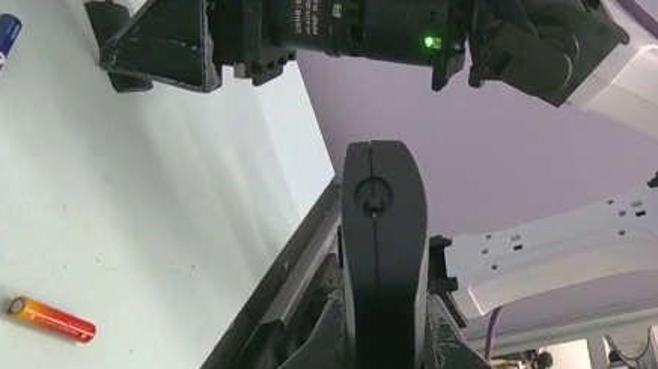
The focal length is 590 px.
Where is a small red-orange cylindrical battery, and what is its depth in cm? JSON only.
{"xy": [24, 309], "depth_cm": 25.4}
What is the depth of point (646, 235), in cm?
47.1
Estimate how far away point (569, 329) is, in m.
0.878
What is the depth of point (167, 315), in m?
0.363
